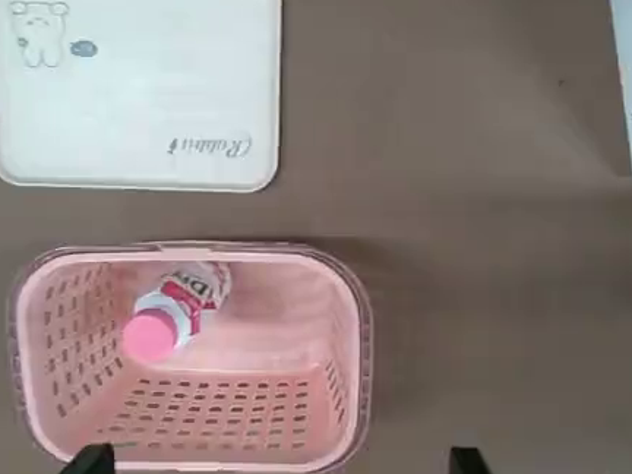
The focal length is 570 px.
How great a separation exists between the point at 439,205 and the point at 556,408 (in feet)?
0.910

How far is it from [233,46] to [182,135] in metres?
0.105

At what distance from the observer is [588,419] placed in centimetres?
64.7

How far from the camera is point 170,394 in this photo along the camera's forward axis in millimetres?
608

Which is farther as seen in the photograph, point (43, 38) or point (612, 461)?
point (612, 461)

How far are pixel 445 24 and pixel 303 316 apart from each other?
33.9 centimetres

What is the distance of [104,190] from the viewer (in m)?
0.615

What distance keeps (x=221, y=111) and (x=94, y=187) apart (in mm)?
161

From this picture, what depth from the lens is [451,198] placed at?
24.02 inches

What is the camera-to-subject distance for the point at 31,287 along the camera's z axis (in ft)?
1.493

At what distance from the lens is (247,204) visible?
615 millimetres

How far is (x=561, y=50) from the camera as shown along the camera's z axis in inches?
23.05

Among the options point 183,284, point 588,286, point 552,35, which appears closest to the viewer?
point 183,284

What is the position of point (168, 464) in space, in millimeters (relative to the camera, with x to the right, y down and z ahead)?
(-130, 201, 488)

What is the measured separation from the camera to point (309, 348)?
25.05 inches

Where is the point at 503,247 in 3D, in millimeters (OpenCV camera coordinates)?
(204, 12, 618)

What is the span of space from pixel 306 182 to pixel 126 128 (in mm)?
197

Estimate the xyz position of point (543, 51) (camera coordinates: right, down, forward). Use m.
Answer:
(0.231, -0.188, 0.586)

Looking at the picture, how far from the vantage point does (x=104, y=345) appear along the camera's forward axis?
59.8 centimetres

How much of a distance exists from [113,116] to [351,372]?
365 mm

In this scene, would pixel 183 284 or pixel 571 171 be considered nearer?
pixel 183 284

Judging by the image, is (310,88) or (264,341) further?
(264,341)

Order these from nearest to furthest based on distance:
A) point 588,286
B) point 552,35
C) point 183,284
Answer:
point 183,284 < point 552,35 < point 588,286
